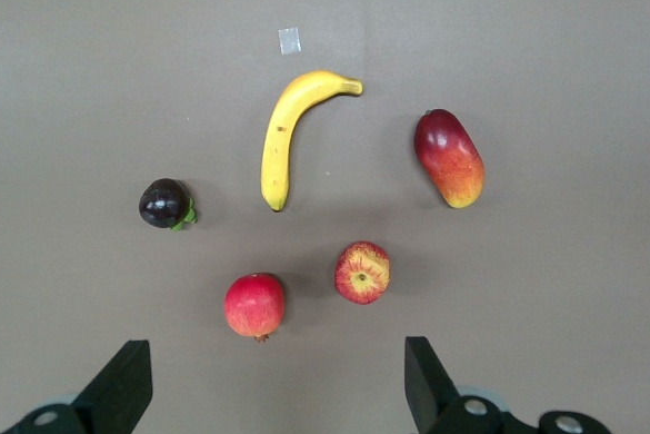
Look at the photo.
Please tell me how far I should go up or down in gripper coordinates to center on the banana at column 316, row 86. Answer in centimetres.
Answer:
The up/down offset of the banana at column 316, row 86 from the tool axis, in the end effector's frame, is 14.7 centimetres up.
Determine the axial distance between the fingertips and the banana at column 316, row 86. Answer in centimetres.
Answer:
About 35.6 centimetres.
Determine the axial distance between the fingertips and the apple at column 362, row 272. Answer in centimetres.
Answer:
About 33.8 centimetres.
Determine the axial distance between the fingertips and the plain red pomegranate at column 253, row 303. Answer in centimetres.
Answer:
About 35.2 centimetres.
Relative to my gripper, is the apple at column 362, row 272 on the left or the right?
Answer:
Right, that's it.
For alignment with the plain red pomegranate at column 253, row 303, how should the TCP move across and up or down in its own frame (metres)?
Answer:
To center the plain red pomegranate at column 253, row 303 on the tool axis, the gripper moves 0.056 metres to the left and 0.113 metres down.
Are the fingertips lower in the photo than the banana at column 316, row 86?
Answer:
Yes.
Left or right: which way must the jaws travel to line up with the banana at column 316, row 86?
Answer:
Hmm, right.
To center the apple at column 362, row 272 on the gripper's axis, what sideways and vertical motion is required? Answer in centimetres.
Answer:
To line the gripper up with the apple at column 362, row 272 in its own frame, it should move 7.4 centimetres to the right and 7.0 centimetres down.
